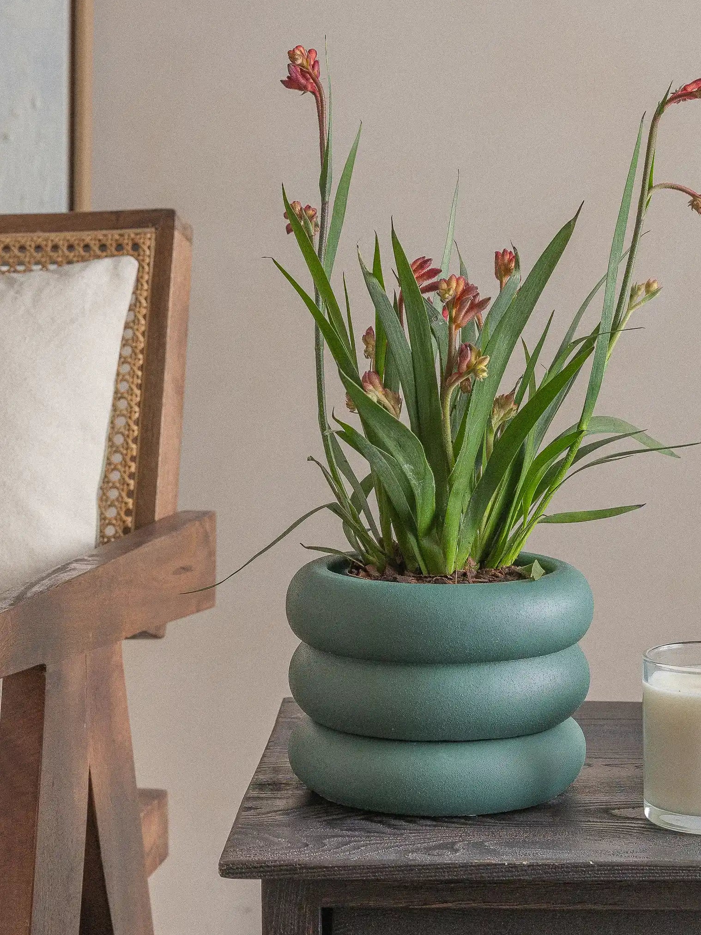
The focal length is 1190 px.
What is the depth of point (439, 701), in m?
0.70
